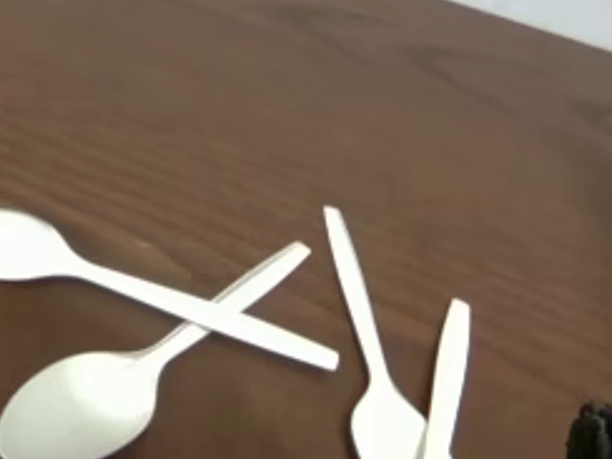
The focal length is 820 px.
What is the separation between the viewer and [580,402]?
349 mm

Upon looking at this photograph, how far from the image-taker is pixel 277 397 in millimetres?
301

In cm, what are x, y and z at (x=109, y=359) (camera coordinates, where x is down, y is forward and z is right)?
(4.5, 27.8, -6.8)

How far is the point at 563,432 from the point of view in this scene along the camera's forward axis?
334 millimetres

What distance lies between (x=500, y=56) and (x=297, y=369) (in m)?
0.33

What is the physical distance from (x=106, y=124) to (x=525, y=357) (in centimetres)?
21.3

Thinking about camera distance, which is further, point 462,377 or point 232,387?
point 462,377

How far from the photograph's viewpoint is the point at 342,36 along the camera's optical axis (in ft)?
1.71

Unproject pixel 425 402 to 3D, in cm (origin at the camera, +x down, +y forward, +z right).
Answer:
(6.4, 32.2, 4.3)

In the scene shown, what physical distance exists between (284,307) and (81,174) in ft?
0.35

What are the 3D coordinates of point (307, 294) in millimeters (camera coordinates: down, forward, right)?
(26, 343, -1)

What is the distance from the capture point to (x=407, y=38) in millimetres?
543

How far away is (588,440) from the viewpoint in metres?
0.10

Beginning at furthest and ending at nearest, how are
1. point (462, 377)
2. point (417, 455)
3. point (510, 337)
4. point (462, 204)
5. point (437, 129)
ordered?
1. point (437, 129)
2. point (462, 204)
3. point (510, 337)
4. point (462, 377)
5. point (417, 455)

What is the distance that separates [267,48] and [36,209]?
202mm

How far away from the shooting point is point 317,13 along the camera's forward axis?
20.90 inches

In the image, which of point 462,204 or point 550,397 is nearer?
point 550,397

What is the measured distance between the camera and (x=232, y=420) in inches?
11.29

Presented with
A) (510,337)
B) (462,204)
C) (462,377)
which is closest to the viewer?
(462,377)

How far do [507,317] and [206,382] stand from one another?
145 millimetres

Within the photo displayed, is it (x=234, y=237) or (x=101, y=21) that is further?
(x=101, y=21)

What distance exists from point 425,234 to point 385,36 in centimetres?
18.9

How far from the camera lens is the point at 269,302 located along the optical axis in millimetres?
332
